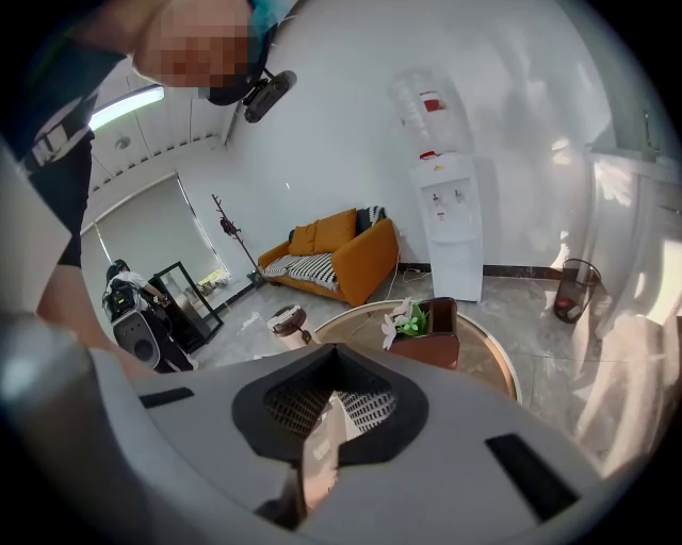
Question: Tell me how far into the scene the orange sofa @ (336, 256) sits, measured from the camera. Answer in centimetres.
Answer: 93.0 centimeters

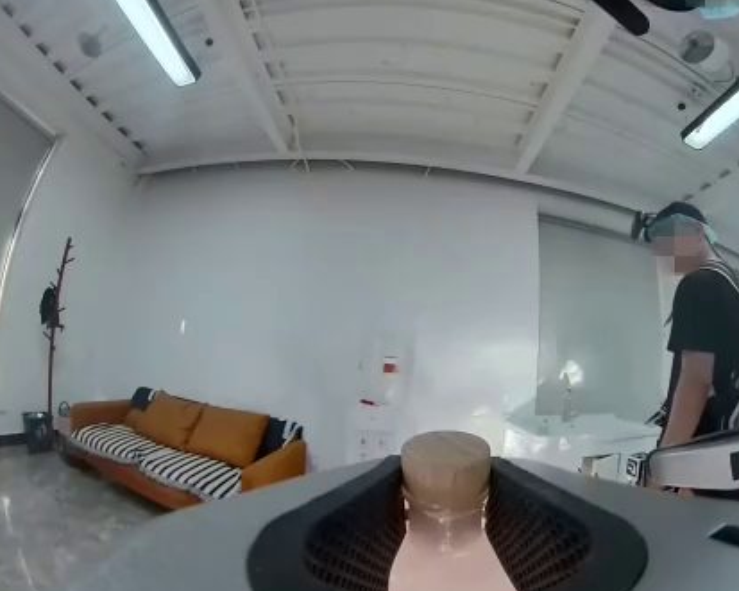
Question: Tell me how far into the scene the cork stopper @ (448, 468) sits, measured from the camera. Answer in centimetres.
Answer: 8.5 centimeters

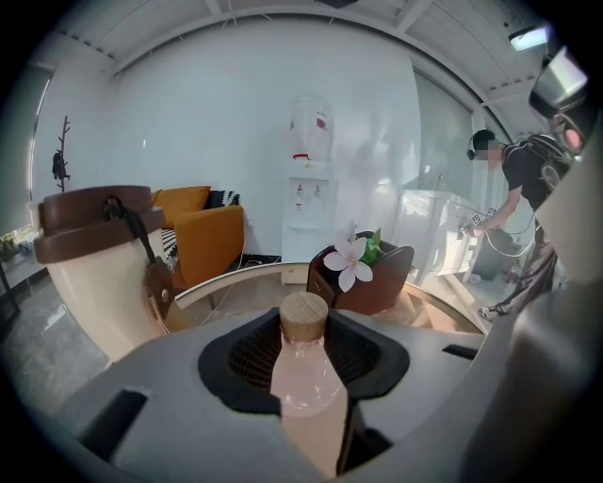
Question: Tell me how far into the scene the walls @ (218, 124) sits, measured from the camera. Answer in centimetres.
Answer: 89.2 centimeters

